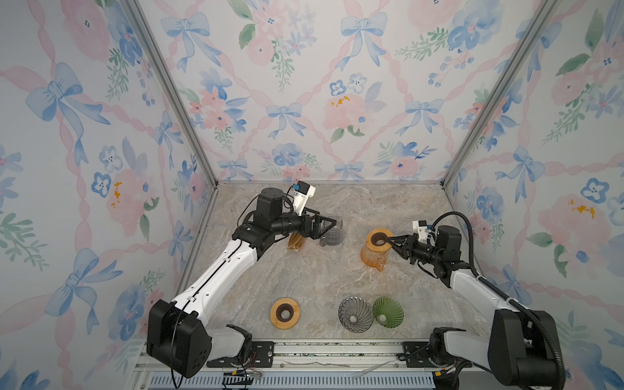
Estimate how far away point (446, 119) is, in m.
1.031
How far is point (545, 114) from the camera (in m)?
0.821
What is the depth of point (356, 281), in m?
0.918
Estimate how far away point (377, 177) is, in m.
1.282
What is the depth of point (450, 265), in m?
0.645
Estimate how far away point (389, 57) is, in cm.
85.1
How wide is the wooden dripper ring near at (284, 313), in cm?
10.3
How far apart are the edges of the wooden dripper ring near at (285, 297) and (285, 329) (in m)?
0.100
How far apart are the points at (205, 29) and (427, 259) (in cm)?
100.9
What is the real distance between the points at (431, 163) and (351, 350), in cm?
92.4
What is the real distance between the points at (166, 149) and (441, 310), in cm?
115.3
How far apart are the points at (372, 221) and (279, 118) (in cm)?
60.3
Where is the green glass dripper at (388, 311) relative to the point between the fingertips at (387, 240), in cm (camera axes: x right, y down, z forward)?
-0.7, 23.9, -3.0
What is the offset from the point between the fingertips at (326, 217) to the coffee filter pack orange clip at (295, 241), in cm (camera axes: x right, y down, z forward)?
-11.2, 10.7, 22.9
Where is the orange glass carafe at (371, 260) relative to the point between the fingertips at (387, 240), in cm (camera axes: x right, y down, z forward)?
-2.9, 9.8, 11.7
